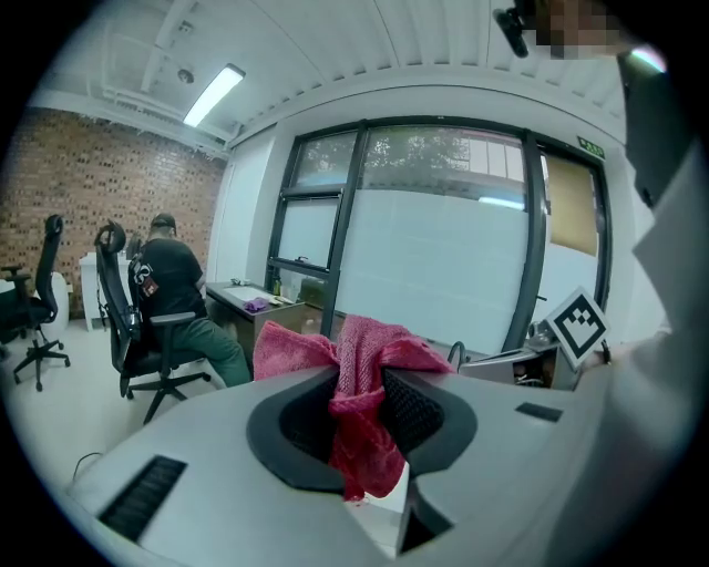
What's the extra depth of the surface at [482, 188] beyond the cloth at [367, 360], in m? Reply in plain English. Roughly 0.98 metres.
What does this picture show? A gripper holds a bunched-up pink cloth in an office-like room, with someone seated in a black chair in the background.
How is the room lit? It is brightly lit by a ceiling light, along with daylight through the windows.
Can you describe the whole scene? A fisheye view looks over a light-coloured gripper with dark jaws holding a pink cloth. Behind it, a person in a dark top and cap sits facing away near a desk, with another office chair and a brick-patterned wall to the left. Large dark-framed windows fill the middle, and a black-and-white square marker is on the right.
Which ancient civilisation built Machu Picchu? The Inca built Machu Picchu in the 15th century.
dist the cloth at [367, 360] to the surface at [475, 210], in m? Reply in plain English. I get 1.51 metres.
